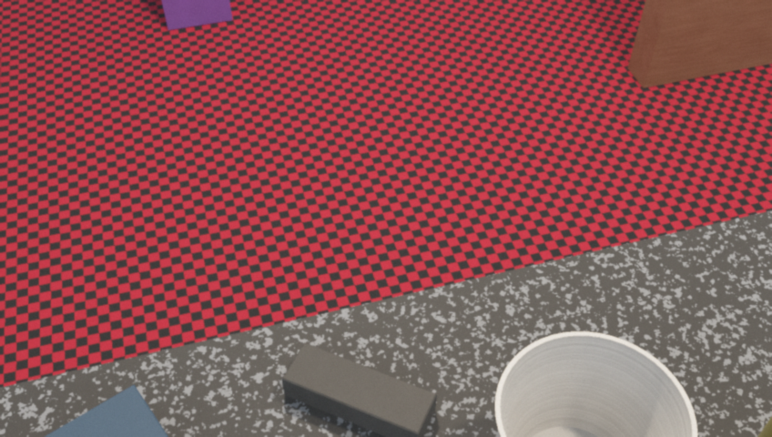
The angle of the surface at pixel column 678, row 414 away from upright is 11 deg.
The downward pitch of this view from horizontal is 48 deg.
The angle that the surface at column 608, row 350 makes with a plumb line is 10 deg.
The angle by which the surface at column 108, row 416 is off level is 0 deg.
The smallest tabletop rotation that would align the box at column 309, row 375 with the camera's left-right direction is 24 deg.
